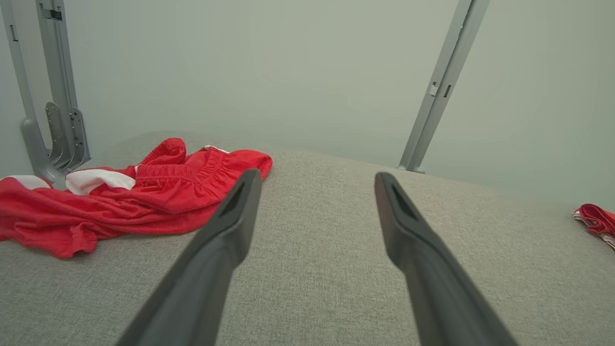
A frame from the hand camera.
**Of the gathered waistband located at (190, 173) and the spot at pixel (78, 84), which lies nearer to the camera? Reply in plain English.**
Comparing the gathered waistband located at (190, 173) with the spot at pixel (78, 84), the nearer to the camera is the gathered waistband located at (190, 173).

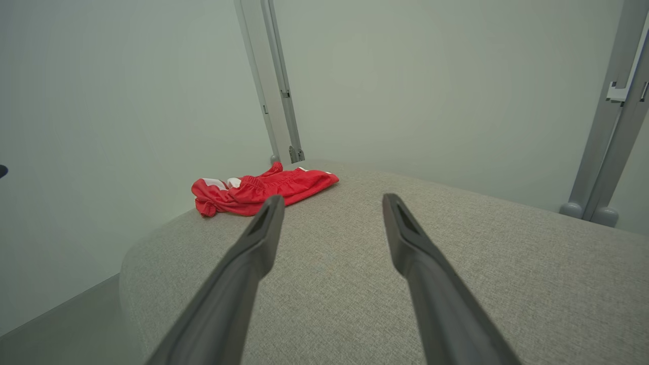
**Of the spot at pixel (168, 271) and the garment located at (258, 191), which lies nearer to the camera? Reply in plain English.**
Comparing the spot at pixel (168, 271) with the garment located at (258, 191), the nearer to the camera is the spot at pixel (168, 271).

